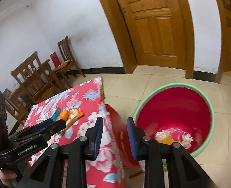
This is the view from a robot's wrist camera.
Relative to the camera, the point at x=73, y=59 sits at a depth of 1666 millimetres.
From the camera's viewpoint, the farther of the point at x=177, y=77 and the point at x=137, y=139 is the point at x=177, y=77.
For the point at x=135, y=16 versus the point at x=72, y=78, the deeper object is the point at x=72, y=78.
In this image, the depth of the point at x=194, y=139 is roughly 279 millimetres.
